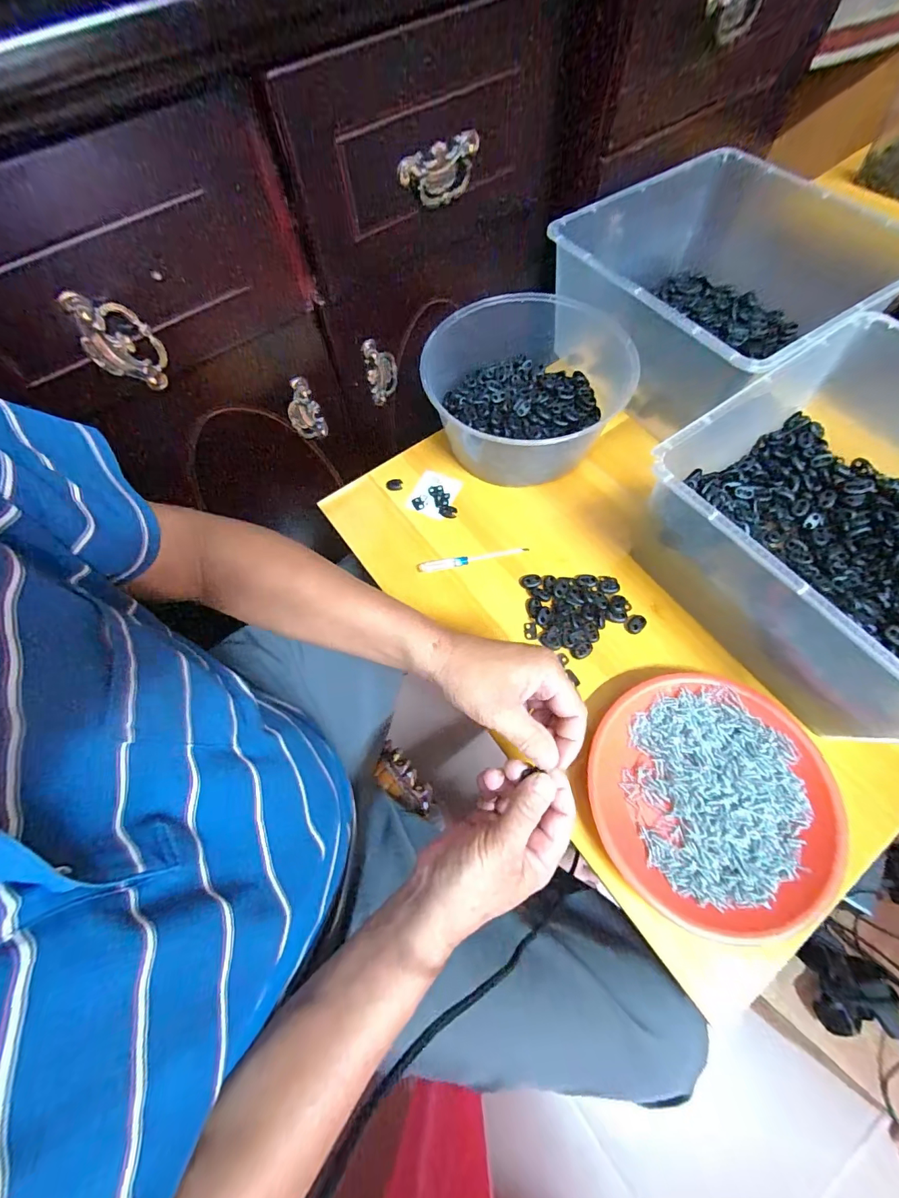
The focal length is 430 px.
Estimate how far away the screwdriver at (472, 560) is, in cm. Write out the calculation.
Edges: (417, 569), (528, 549)
Actual size across the line of sight ~ 12.4 cm
Apparent size = sqrt((528 - 417)**2 + (569 - 549)**2) = 113 px
Depth = focal length * actual size / apparent size = 430 * 12.4 / 113 = 47.2 cm
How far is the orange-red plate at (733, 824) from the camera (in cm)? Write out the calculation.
Edges: (716, 679), (716, 939)
Actual size across the line of sight ~ 21.9 cm
Apparent size = 939 - 679 = 260 px
Depth = focal length * actual size / apparent size = 430 * 21.9 / 260 = 36.2 cm
